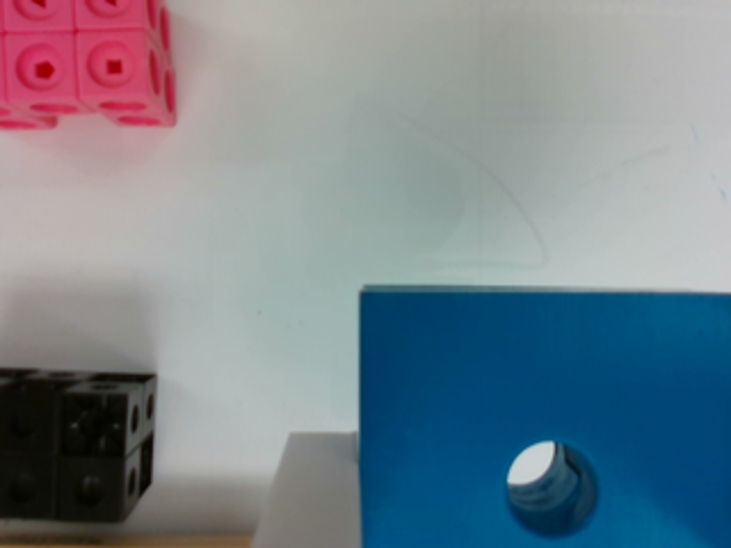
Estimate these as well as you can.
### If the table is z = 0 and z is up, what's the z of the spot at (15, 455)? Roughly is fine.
4 centimeters

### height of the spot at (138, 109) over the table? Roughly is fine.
3 centimeters

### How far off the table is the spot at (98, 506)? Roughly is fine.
4 centimeters

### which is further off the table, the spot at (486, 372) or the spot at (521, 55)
the spot at (486, 372)

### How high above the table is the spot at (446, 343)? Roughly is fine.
15 centimeters

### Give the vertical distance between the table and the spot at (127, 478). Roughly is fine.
3 centimeters

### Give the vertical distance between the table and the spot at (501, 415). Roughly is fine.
15 centimeters

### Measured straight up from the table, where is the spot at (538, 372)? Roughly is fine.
15 centimeters

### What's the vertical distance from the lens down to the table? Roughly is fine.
25 centimeters

